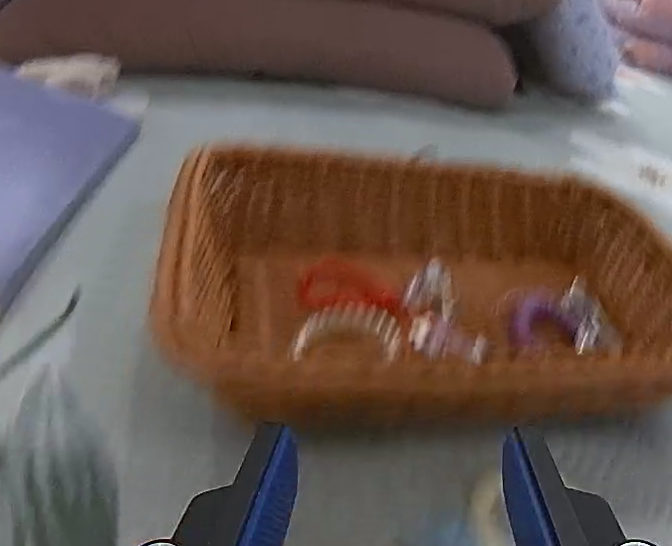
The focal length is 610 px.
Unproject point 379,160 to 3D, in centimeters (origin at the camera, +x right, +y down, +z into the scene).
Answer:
(2.6, -6.8, 37.0)

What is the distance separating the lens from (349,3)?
2.073ft

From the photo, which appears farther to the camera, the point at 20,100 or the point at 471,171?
the point at 20,100

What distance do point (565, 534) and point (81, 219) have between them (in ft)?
1.24

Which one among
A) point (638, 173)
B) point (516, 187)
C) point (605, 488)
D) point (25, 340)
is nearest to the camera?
point (605, 488)

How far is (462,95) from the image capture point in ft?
2.25

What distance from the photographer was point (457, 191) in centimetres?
38.2

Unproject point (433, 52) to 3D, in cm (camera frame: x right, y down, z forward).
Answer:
(10.6, -24.9, 65.5)

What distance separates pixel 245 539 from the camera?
9.1cm

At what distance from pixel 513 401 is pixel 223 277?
161 millimetres

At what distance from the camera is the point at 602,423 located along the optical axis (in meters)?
0.30

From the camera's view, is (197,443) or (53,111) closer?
(197,443)

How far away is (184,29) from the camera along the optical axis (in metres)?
0.60

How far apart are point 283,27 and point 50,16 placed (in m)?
0.26

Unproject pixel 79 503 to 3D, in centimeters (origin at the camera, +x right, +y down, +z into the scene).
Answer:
(-10.7, 9.2, 22.3)

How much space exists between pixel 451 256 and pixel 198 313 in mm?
199

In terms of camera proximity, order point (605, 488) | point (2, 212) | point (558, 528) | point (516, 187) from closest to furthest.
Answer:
point (558, 528) < point (605, 488) < point (2, 212) < point (516, 187)

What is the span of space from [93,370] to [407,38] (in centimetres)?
51.4

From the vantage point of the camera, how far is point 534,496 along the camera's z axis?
0.09m

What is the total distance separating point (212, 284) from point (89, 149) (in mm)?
217

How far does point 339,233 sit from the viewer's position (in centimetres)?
37.5

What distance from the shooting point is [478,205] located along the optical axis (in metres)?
0.39

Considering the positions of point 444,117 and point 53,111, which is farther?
point 444,117
